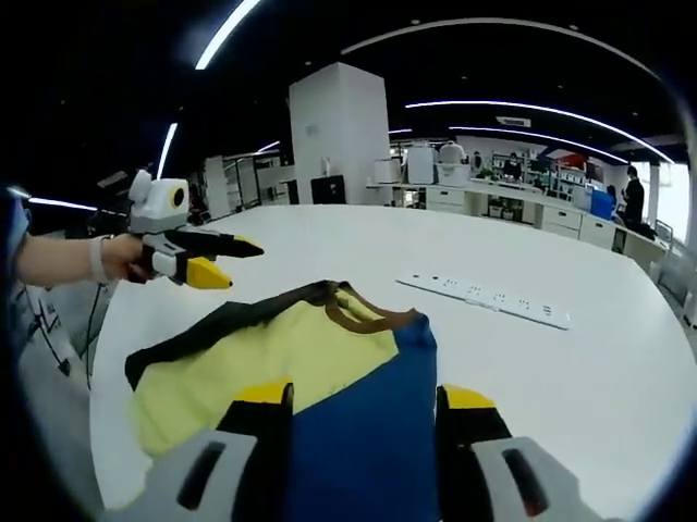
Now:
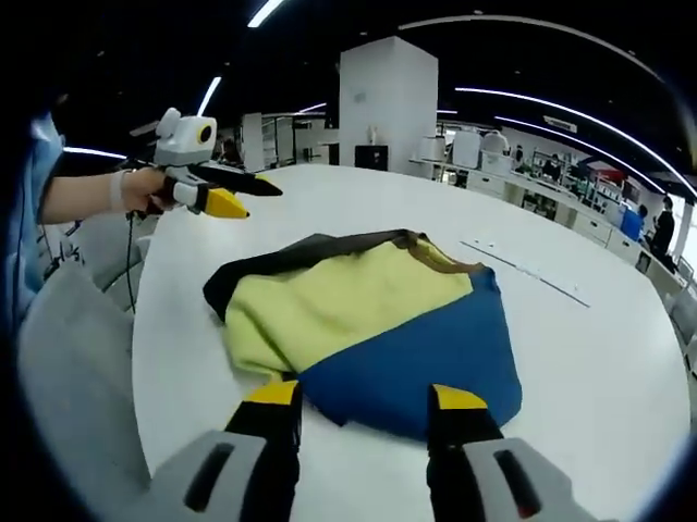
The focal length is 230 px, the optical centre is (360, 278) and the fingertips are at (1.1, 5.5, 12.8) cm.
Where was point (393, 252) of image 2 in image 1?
[307, 313]
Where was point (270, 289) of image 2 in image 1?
[161, 385]
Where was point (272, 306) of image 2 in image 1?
[160, 405]
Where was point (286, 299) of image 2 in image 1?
[175, 395]
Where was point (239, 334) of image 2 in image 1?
[143, 430]
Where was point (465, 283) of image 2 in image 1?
[388, 343]
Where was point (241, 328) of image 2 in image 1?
[143, 425]
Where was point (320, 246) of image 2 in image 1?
[227, 319]
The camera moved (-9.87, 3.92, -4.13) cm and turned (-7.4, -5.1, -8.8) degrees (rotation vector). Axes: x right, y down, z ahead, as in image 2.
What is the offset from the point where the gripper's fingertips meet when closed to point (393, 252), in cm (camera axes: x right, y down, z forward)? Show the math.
Match in image 1: (307, 313)
Lens distortion: small
With the camera's turn undone = (307, 313) rotated by (7.4, 5.1, 8.8) degrees = (326, 276)
Disparity in x = 326 - 393 = -67 px
Pixels from centre = 326 - 360 = -34 px
Depth = (focal length · move right - pixels from centre · move ahead) / disparity = (230 · (-9.87) - (-34) · (-4.13)) / (-67) = (-2270.1 - 140.42) / (-67) = -2410.52 / (-67) = 36.0 cm
Right of the camera = (x - centre x) · depth / focal length = (393 - 360) · 36.0 / 230 = 5.2 cm
Down from the camera = (y - centre y) · depth / focal length = (252 - 278) · 36.0 / 230 = -4.1 cm
From the fingertips = (right, down, depth) - fingertips = (5.2, -4.1, 36.0) - (1.1, 5.5, 12.8) = (4.1, -9.6, 23.2) cm
Between the fingers? no
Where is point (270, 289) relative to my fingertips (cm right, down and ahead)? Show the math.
Match in image 1: (161, 385)
Lens distortion: too large to triangulate
Estimated depth ≈ 21.4 cm
Right of the camera ≈ -8.9 cm
Down from the camera ≈ 1.1 cm
From the fingertips = (right, down, depth) - fingertips = (-8.9, 1.1, 21.4) - (1.1, 5.5, 12.8) = (-10.0, -4.4, 8.6) cm
Between the fingers? no
